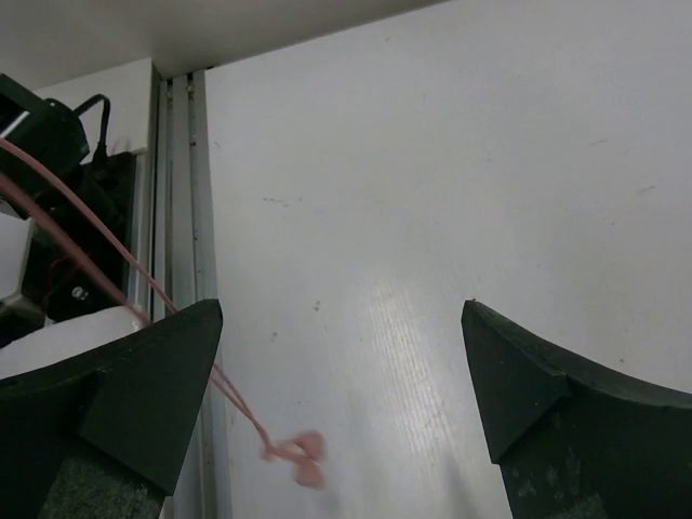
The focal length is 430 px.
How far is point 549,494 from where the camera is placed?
3.26 inches

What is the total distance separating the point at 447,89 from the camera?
1.530ft

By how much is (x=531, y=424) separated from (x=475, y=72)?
18.24 inches

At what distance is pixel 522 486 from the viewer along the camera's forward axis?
0.314 ft

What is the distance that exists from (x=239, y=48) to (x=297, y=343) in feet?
1.518

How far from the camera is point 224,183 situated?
441mm

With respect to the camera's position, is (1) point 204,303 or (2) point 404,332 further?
(2) point 404,332

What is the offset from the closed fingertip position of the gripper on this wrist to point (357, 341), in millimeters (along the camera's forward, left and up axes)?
(175, -7, -46)

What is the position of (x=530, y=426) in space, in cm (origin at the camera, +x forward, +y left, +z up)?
(9.1, -3.8, -3.7)

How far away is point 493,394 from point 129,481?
91 mm

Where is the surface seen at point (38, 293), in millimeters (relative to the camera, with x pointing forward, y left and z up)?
(408, 309, -36)

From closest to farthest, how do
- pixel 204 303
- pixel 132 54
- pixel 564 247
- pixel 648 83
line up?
pixel 204 303, pixel 564 247, pixel 648 83, pixel 132 54

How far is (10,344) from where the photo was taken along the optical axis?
14.46 inches

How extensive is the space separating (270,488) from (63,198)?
0.292m

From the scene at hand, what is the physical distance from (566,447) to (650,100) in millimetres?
460

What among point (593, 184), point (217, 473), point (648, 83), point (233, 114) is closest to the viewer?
point (217, 473)

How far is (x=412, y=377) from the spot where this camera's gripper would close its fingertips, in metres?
0.174

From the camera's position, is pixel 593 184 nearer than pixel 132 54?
Yes

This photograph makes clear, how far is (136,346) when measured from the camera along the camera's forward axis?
0.321ft

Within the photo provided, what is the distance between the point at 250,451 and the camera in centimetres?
29.2

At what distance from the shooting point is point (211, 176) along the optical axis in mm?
450

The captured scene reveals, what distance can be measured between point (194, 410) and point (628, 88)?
1.615 feet

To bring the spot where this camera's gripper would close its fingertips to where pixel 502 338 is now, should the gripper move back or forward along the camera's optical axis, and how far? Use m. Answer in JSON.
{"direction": "back", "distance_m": 0.040}

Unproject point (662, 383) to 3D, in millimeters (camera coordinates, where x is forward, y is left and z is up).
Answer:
(276, -201, -83)

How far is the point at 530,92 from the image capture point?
1.455 ft

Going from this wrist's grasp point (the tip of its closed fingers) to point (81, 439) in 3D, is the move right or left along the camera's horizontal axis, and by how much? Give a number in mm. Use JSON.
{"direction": "left", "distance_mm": 43}
